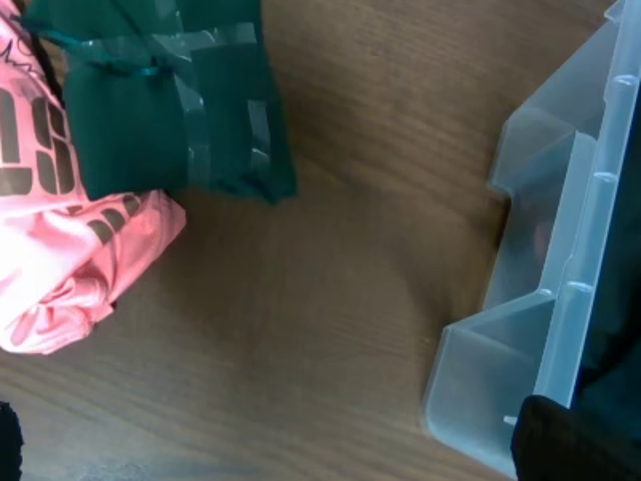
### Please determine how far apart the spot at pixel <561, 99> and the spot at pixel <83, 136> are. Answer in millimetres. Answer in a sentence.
The actual distance between the spot at pixel <561, 99> and the spot at pixel <83, 136> is close to 275 millimetres.

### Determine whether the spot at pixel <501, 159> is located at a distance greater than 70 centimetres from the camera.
no

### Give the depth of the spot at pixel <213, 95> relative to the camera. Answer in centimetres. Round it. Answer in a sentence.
The spot at pixel <213, 95> has a depth from the camera of 29 centimetres.

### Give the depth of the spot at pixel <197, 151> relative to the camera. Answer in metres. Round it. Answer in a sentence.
The range from the camera to the spot at pixel <197, 151> is 0.28 metres.

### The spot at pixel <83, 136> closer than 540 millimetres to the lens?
yes

